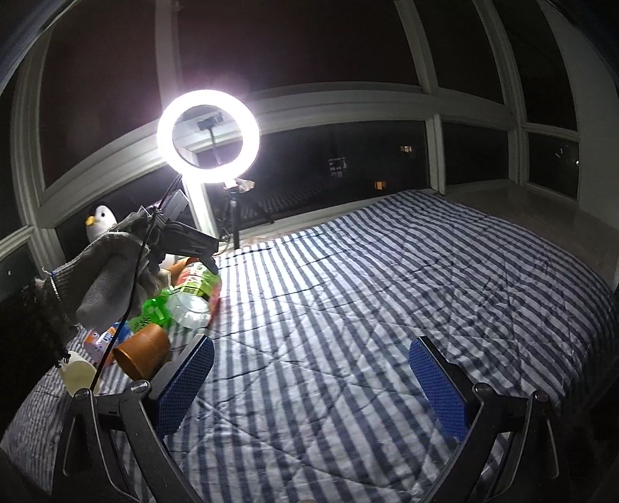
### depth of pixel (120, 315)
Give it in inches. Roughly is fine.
8

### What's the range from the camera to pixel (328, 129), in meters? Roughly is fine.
0.70

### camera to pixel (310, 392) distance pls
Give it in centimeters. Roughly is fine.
24

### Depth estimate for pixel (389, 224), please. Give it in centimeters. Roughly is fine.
58

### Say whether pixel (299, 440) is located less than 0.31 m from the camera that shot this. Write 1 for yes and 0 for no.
1

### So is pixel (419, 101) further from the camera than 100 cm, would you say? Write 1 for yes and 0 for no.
0

